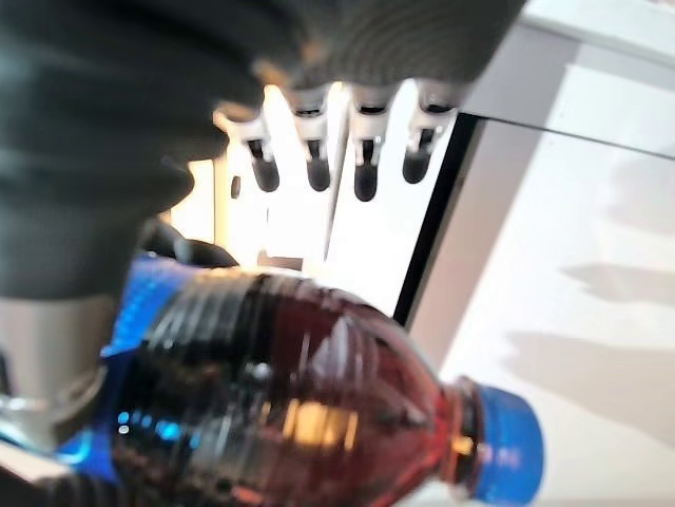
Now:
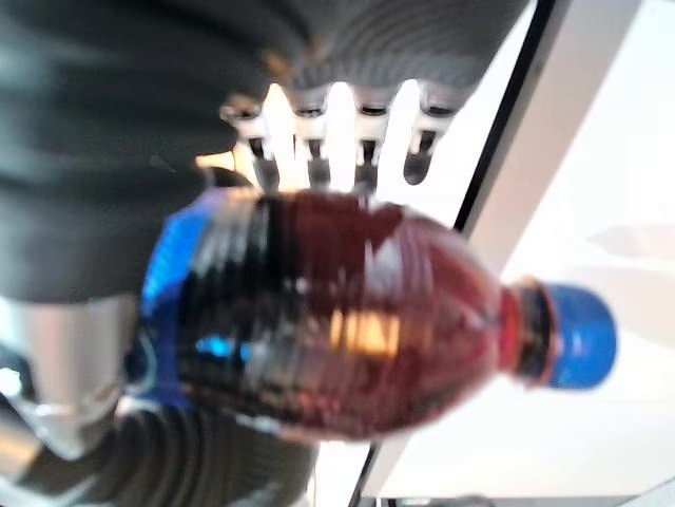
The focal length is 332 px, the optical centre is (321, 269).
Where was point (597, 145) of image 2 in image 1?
[519, 245]
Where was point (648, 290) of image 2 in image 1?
[584, 379]
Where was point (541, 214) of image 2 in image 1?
[478, 301]
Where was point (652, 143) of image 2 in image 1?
[567, 246]
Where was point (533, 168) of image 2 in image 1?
[467, 260]
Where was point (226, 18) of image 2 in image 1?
on the gripper
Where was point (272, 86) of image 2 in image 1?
on the gripper
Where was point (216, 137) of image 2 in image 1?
on the gripper
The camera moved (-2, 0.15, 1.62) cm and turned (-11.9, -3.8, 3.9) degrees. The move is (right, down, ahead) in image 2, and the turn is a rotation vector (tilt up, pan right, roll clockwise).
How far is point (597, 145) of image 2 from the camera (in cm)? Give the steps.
Match in image 1: (519, 245)
Lens distortion: small
Corrected for the turn = (519, 245) rotated by (11.9, 3.8, -3.9) degrees = (555, 155)
Parallax in x = 555 - 597 = -42 px
Pixels from centre = 555 - 321 = 234 px
Depth = (focal length · move right - pixels from centre · move ahead) / parallax = (332 · (-2) - 234 · 1.62) / (-42) = (-664 - 379.08) / (-42) = -1043.08 / (-42) = 24.8 cm
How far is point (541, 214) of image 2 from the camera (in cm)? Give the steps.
Match in image 1: (478, 301)
Lens distortion: small
Corrected for the turn = (478, 301) rotated by (11.9, 3.8, -3.9) degrees = (506, 220)
Parallax in x = 506 - 541 = -35 px
Pixels from centre = 506 - 321 = 185 px
Depth = (focal length · move right - pixels from centre · move ahead) / parallax = (332 · (-2) - 185 · 1.62) / (-35) = (-664 - 299.7) / (-35) = -963.7 / (-35) = 27.5 cm
